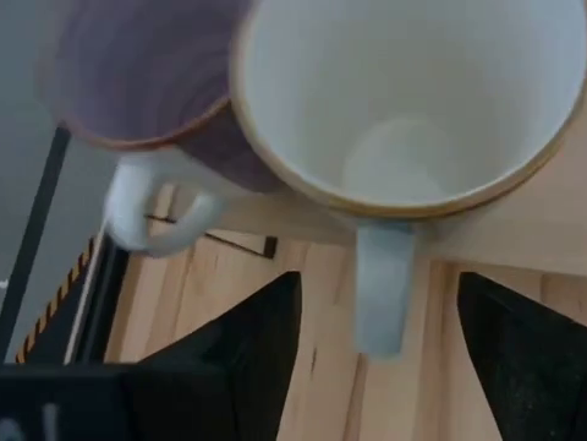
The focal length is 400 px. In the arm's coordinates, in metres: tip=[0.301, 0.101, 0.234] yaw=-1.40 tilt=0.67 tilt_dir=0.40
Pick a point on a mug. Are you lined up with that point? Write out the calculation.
Mug: pixel (135, 85)
Where the gripper would land if lowered vertically: (388, 293)
Error right in the picture ≈ -0.096 m
Error up in the picture ≈ 0.083 m
Picture right, in the arm's axes = (cos(yaw), sin(yaw)) = (cos(-1.40), sin(-1.40)) = (0.170, -0.985)
Picture up, in the arm's axes = (-sin(yaw), cos(yaw)) = (0.985, 0.170)
Move = error right × picture right + error up × picture up = -0.096 × (0.170, -0.985) + 0.083 × (0.985, 0.170) = (0.065, 0.109) m
New position = tip + move = (0.301, 0.101) + (0.065, 0.109) = (0.366, 0.210) m
Length of the move = √(0.065² + 0.109²) = 0.127 m
Lined up (within 0.02 m)? 0.127 ≥ 0.02, so no
